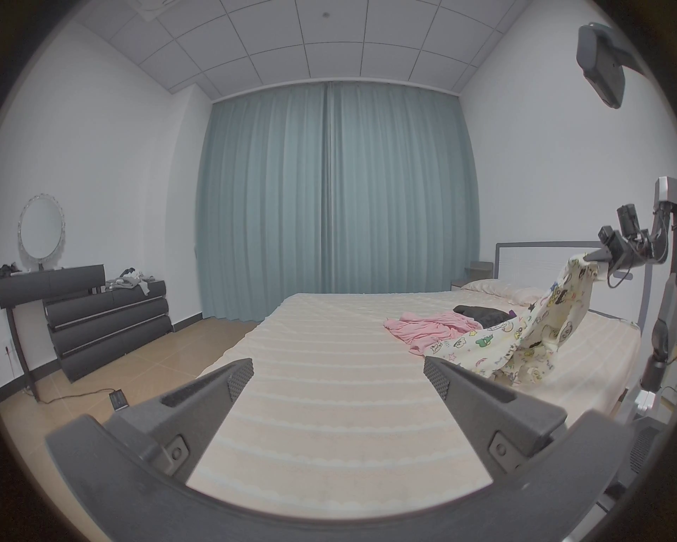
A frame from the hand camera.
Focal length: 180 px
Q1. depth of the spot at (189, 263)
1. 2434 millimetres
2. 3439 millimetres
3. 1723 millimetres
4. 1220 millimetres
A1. 3

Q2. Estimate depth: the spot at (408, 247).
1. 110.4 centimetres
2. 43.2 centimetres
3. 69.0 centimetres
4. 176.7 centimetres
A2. 4

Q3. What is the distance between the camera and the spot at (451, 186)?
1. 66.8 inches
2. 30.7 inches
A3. 1

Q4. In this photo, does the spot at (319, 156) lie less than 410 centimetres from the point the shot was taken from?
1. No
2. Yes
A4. 2

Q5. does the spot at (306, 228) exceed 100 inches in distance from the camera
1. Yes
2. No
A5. 2

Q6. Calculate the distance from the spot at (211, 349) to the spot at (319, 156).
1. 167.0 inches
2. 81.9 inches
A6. 2

